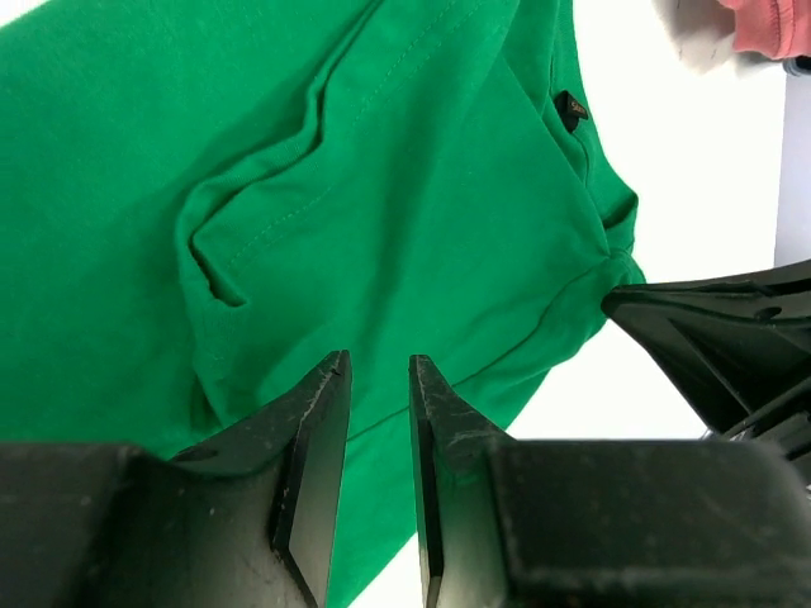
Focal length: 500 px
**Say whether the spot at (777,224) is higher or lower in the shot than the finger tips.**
higher

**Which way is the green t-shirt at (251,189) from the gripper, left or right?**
left

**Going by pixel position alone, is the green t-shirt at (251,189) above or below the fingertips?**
above

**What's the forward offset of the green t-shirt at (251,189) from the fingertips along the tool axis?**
3 centimeters

